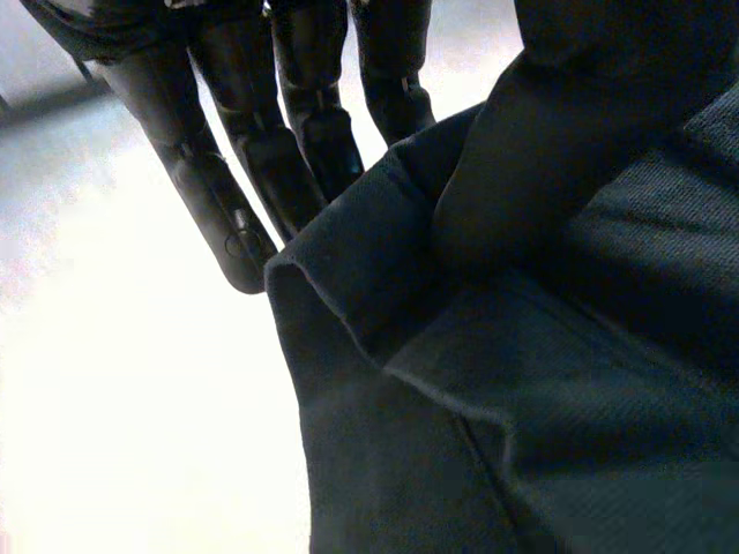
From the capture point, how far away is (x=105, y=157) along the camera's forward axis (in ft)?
3.470

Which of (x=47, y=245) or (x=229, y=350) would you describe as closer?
(x=229, y=350)

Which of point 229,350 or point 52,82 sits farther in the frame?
point 52,82

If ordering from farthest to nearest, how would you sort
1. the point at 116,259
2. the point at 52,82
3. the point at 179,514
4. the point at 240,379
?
the point at 52,82
the point at 116,259
the point at 240,379
the point at 179,514

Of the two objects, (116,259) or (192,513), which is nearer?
(192,513)

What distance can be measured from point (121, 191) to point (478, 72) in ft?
2.965

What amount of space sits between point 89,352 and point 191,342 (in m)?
0.173

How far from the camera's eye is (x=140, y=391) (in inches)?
28.18

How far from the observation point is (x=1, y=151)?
3.554 ft

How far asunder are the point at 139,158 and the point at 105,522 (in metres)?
0.776

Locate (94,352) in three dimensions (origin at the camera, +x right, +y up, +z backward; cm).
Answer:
(-46.7, -12.1, -75.9)

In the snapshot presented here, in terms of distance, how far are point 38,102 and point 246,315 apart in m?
0.873

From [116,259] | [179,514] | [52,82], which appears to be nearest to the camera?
[179,514]

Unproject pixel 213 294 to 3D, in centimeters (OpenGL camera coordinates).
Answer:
(-28.4, -2.5, -81.7)

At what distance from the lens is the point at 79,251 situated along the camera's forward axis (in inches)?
35.14

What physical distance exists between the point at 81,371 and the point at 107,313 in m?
0.111

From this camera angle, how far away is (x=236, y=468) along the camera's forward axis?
25.26 inches

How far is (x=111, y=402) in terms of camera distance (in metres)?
0.708

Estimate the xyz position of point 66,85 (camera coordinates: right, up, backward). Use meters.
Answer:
(-0.781, 0.501, -1.153)

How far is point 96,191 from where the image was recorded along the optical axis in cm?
99.3

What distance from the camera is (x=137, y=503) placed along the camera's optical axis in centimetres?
62.0

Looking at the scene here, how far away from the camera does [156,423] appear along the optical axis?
2.247ft

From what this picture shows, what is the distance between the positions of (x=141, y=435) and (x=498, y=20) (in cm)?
135.2
